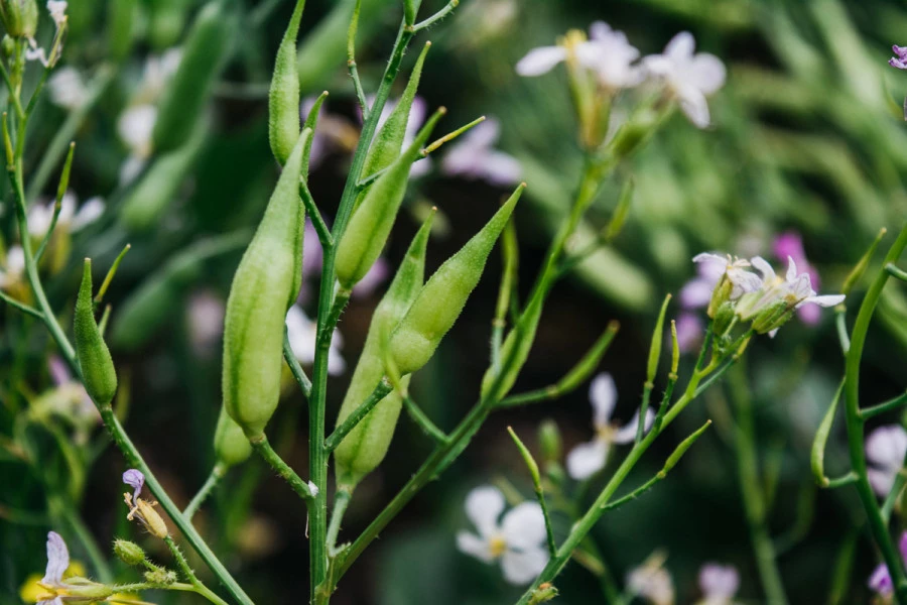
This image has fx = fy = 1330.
width of the green seed pod near (265, 303)? No need to be exact.
10mm.
Between the flower petal near (55, 560) and the green seed pod near (265, 303), what's the distance? No need to be exact.
63mm.
longest dimension the green seed pod near (265, 303)
No need to be exact.
52mm.
What's the distance to the green seed pod near (265, 303) from the camera position? No need to be exact.
223mm.
